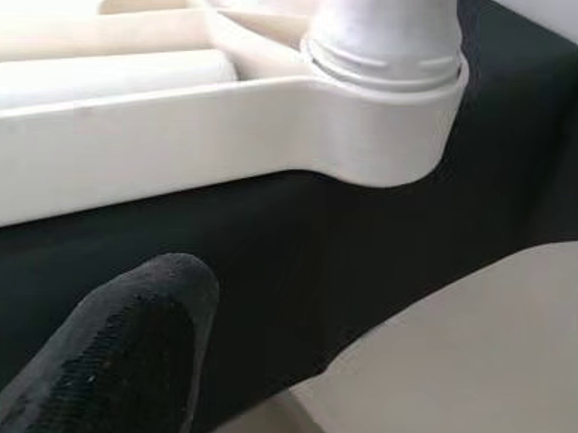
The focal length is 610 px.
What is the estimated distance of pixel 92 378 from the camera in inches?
2.71

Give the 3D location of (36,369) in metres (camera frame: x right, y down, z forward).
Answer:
(-0.027, 0.017, 0.071)

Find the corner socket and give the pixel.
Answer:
(382, 116)

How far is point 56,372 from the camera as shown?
0.069 metres

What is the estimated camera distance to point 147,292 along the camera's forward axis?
0.084 m

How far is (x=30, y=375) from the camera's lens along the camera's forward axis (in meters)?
0.070

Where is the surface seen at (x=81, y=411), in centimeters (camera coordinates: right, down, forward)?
(-2.1, 2.0, 6.6)

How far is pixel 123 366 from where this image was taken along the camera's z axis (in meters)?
0.073

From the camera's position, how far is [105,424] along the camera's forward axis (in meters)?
0.067

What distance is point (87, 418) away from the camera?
66 millimetres

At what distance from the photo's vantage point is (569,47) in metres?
0.340
